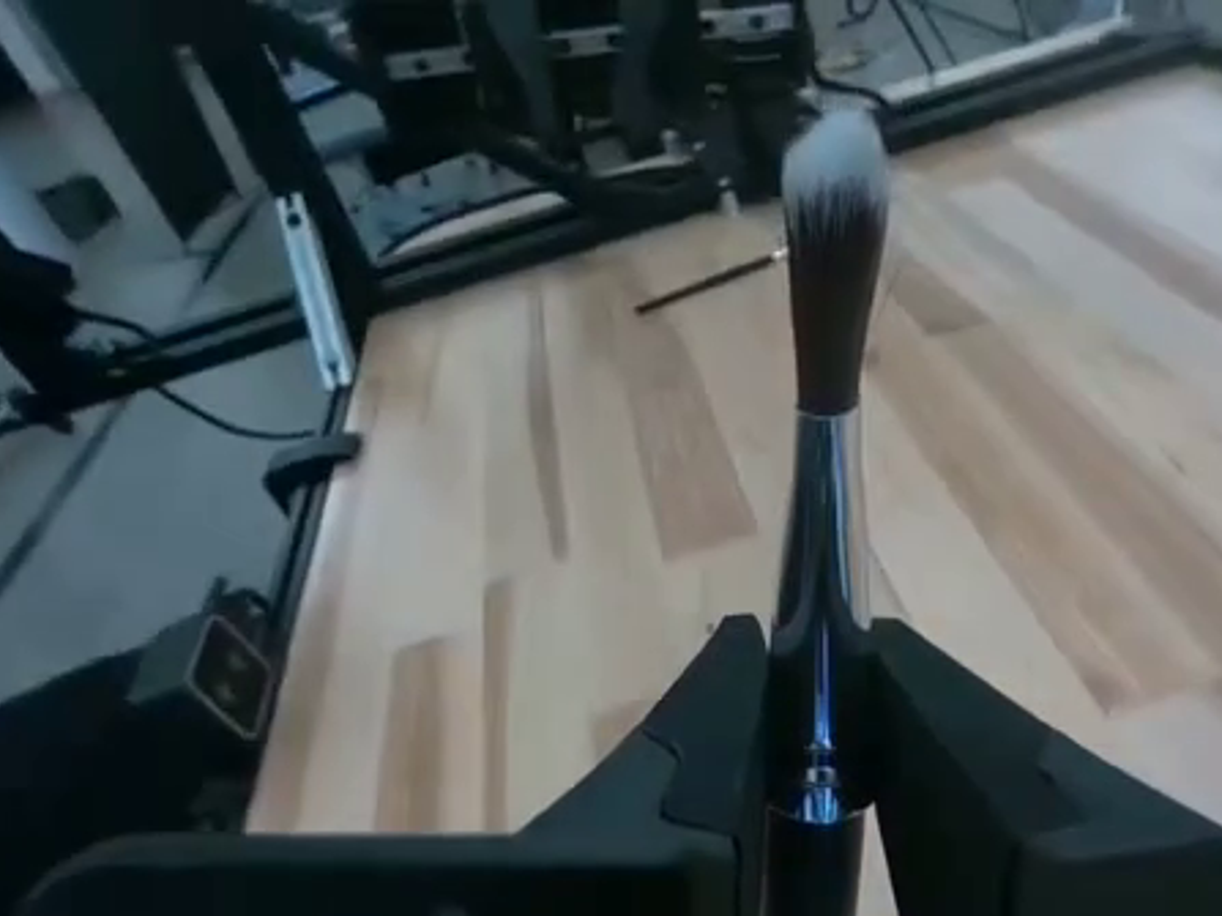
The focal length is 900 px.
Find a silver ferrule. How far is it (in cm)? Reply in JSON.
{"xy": [821, 597], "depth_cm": 9.2}
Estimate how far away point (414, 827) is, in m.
0.334
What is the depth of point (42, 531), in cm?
246.7
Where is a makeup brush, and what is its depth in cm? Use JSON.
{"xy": [832, 168], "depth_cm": 8.0}
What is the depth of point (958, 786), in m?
0.071
